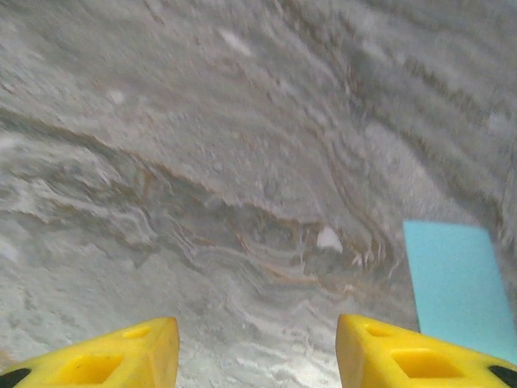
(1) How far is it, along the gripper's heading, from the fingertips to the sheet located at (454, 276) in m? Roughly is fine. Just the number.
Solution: 0.16
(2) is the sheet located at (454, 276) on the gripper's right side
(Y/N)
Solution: Y
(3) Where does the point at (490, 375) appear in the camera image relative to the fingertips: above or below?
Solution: below
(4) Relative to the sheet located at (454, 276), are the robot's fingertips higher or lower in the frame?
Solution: lower
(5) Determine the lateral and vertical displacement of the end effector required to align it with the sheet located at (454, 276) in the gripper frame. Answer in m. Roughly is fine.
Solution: right 0.17, down 0.10
